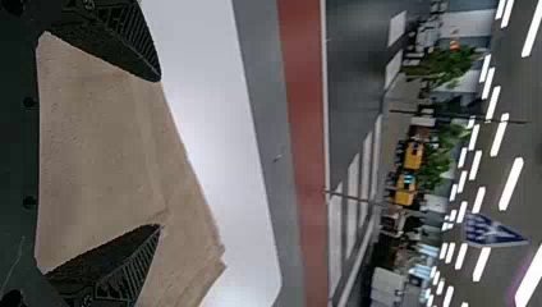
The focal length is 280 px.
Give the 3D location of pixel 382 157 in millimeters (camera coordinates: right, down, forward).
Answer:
(2831, 143, 7004)

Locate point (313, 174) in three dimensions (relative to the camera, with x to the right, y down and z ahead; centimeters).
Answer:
(51.4, 26.8, 334.1)

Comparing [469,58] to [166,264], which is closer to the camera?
[166,264]

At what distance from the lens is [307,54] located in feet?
8.79

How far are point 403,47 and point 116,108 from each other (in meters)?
8.47

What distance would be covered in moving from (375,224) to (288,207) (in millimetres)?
5212

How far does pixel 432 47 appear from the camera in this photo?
8111 mm

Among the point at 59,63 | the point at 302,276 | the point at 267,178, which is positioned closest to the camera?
the point at 59,63

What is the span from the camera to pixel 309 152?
3159mm

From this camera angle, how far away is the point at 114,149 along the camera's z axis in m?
0.30

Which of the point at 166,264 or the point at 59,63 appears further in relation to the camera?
the point at 166,264

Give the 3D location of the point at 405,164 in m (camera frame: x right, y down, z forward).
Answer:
(4.147, 0.370, 8.491)

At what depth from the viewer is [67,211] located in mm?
267

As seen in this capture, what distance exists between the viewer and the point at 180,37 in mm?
374

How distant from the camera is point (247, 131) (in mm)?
541

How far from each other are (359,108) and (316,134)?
5.623 ft

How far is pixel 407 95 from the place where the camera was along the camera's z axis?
8.10m

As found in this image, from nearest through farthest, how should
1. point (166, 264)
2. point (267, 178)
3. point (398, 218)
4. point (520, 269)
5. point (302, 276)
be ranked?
point (166, 264)
point (267, 178)
point (302, 276)
point (520, 269)
point (398, 218)

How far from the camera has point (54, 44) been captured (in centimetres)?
24.1

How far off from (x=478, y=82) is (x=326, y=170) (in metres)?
9.67

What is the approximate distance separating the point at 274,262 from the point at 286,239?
2356 mm

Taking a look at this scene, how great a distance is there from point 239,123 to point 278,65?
6.208ft

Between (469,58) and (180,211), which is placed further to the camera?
(469,58)
